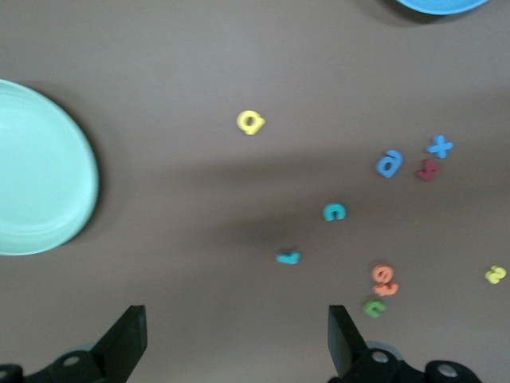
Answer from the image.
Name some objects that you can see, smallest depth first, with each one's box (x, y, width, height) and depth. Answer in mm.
blue plate: [0, 80, 99, 175], 364 mm
blue plus sign: [426, 135, 27, 24], 391 mm
blue letter: [376, 149, 26, 29], 394 mm

